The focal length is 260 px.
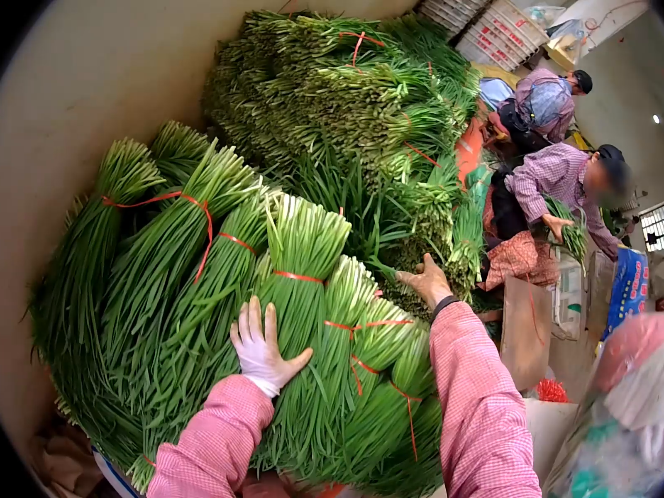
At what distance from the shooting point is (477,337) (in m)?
0.300

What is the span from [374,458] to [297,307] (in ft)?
1.324

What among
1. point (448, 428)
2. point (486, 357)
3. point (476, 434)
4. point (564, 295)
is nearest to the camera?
point (476, 434)

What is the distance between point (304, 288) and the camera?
1.309ft

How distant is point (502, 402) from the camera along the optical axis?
0.697ft

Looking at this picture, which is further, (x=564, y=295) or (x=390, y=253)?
(x=564, y=295)

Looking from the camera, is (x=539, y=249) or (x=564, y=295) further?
(x=564, y=295)

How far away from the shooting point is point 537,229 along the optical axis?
3.130 ft

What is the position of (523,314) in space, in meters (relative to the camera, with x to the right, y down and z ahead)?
(0.732, 0.252, 0.748)

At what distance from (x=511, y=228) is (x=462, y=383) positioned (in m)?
0.958

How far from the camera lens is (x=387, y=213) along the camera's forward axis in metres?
0.611

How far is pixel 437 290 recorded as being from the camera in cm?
39.0

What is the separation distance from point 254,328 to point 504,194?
48.18 inches

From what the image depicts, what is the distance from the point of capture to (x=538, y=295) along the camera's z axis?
80.7 centimetres

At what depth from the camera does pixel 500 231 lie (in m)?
1.016

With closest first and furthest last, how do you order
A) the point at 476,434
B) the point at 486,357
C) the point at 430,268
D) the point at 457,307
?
the point at 476,434 → the point at 486,357 → the point at 457,307 → the point at 430,268

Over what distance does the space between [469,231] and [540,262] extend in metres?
0.581

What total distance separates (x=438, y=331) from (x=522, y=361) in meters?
0.744

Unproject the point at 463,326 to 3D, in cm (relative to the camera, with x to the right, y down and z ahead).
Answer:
(18.6, 11.1, 31.5)

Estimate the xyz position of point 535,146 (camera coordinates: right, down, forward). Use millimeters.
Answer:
(1492, -772, 1315)

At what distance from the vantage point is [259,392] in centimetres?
32.7

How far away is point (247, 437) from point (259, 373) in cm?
11.4

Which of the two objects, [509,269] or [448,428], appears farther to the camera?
[509,269]
